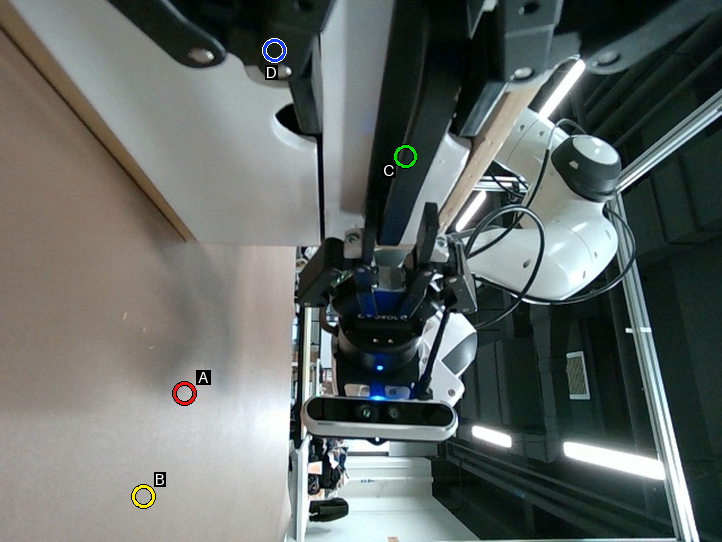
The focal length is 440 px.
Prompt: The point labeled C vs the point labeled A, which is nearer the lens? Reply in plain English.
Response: Of the two, the point labeled C and the point labeled A, the one nearest the camera is the point labeled C.

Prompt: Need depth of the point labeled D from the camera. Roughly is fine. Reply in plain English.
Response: In camera coordinates, the point labeled D has a depth of 11 cm.

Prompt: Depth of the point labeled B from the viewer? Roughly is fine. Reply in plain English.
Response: Looking through the camera, the point labeled B is about 29 cm away.

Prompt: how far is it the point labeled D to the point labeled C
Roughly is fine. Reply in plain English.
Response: The actual distance between the point labeled D and the point labeled C is close to 8 cm.

